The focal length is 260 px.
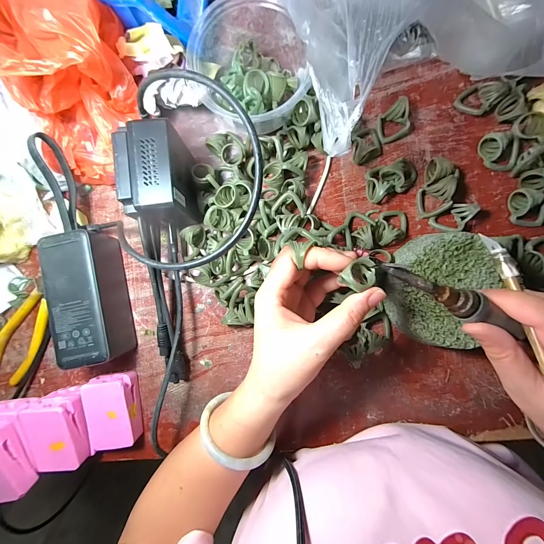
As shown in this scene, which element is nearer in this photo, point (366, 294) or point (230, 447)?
point (366, 294)

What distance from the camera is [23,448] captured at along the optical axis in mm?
240

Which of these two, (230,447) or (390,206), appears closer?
(230,447)

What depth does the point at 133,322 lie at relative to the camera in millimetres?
287

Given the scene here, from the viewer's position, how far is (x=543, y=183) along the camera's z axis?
25.4 cm

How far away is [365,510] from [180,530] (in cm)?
16.5

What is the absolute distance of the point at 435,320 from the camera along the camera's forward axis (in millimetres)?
229

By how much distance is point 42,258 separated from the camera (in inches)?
9.65

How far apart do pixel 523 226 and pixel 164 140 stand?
35.3cm

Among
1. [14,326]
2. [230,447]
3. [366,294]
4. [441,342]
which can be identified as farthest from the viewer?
[14,326]

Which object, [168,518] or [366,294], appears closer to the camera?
[366,294]

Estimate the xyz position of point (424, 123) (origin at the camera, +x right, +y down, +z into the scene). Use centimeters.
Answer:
(16.0, -15.6, 27.8)

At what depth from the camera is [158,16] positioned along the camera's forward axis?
23.4cm

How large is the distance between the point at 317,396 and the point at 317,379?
0.061ft

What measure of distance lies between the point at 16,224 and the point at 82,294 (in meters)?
0.120

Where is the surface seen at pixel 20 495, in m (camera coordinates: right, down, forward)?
(-0.234, 0.208, 0.232)

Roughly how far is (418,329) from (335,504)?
153 millimetres

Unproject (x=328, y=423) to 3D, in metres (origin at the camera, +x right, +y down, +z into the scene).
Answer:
(0.061, 0.163, 0.274)

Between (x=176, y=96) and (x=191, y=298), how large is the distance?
0.670 ft

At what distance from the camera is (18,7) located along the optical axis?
0.209 metres

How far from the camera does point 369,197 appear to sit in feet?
0.903

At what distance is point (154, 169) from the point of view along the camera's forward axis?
0.217m

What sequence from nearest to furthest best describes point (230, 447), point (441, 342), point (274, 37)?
point (230, 447)
point (441, 342)
point (274, 37)
